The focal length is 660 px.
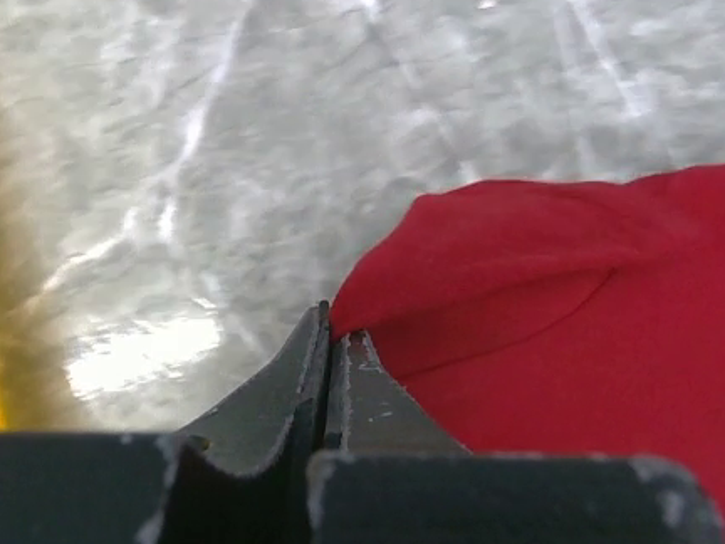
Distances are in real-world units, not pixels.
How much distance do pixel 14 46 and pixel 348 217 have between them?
165 mm

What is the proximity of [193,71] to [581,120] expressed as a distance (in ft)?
0.623

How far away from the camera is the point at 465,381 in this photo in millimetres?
235

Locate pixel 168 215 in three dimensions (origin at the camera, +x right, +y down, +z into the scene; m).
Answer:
(-0.085, -0.025, 0.288)

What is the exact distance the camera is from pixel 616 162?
32.8 cm

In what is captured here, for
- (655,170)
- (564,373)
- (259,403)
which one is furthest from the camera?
(655,170)

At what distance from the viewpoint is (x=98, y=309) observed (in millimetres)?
280

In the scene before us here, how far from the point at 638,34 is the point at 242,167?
21.7 centimetres

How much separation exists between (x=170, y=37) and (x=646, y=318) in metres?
0.237

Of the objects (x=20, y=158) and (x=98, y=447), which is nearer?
(x=98, y=447)

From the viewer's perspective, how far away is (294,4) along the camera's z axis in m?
0.305

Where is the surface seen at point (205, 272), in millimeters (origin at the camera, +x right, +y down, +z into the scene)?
(-69, 0, 289)

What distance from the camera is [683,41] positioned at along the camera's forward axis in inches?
13.42

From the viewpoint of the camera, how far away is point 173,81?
29.3 cm

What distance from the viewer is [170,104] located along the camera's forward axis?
0.957ft

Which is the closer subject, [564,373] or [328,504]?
[328,504]

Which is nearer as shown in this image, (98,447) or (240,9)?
(98,447)

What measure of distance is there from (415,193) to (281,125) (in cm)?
7.0

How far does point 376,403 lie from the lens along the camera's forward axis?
0.092 meters

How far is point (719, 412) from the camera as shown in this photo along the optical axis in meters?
0.262

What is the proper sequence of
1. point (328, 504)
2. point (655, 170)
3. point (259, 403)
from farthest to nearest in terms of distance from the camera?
point (655, 170) > point (259, 403) > point (328, 504)

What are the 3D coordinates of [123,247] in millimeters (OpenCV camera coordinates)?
(-103, -11, 284)

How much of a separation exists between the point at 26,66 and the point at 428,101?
0.597 ft
